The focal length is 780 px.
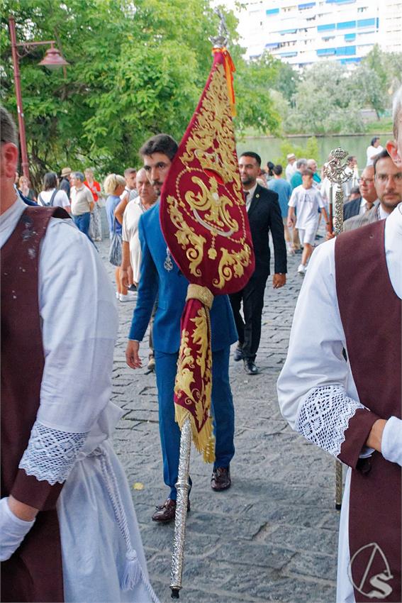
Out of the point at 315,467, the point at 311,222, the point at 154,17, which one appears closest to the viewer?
the point at 315,467

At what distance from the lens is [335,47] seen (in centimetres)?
5619

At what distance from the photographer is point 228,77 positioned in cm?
399

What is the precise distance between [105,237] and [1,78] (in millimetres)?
6560

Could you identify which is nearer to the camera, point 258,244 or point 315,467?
point 315,467

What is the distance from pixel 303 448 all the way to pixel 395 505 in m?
3.47

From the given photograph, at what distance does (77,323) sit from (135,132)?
22723 millimetres

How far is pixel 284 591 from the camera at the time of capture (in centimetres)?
351

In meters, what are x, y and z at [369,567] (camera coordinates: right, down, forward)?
(0.40, 0.63, 1.84)

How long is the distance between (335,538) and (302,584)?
49 centimetres

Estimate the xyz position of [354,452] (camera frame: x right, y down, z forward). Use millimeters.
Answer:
(363, 357, 1839)

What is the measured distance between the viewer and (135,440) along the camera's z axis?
18.2ft

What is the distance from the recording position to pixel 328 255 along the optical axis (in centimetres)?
196

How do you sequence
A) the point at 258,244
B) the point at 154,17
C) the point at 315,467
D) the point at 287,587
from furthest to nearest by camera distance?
the point at 154,17 → the point at 258,244 → the point at 315,467 → the point at 287,587

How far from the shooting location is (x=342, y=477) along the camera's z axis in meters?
4.45

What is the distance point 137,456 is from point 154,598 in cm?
297

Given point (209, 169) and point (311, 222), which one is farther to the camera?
point (311, 222)

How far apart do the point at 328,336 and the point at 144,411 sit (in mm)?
4452

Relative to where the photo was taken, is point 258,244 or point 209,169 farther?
point 258,244

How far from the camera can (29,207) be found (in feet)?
6.80

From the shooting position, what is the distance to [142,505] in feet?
14.8

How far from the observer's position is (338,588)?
6.56ft

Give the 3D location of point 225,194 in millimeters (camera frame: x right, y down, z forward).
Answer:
(115, -510, 3723)
